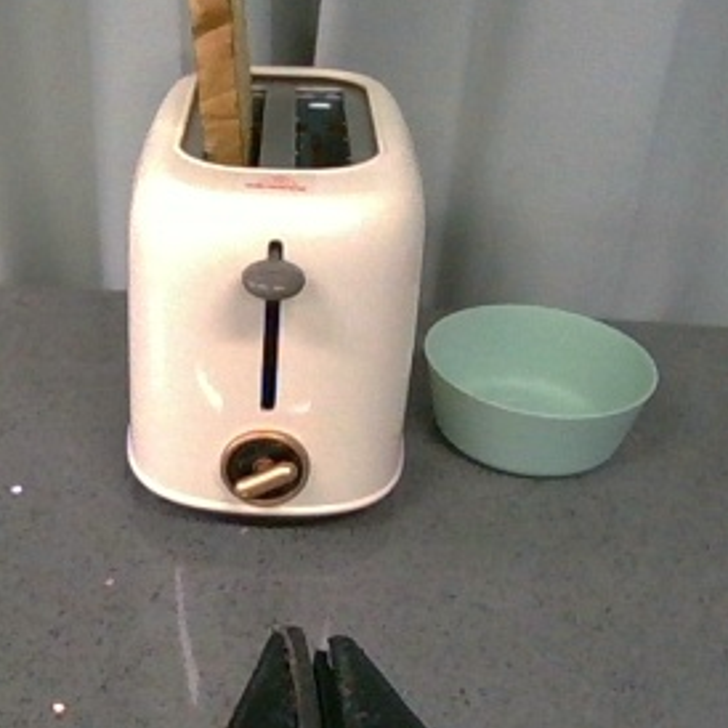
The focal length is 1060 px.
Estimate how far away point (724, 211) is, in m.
0.673
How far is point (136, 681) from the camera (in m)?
0.424
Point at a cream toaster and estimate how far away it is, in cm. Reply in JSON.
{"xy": [277, 267], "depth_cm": 40.8}
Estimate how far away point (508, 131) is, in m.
0.657
